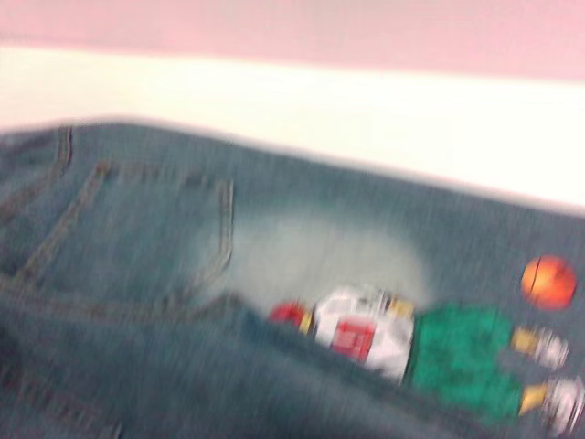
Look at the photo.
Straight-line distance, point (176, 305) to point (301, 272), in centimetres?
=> ~7.7 centimetres
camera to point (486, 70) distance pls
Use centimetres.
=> ~42.3 centimetres
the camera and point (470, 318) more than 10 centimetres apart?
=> yep
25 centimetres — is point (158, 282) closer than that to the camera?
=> nope
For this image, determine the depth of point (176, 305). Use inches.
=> ~12.9 inches
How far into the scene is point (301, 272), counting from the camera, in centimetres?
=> ~33.8 centimetres
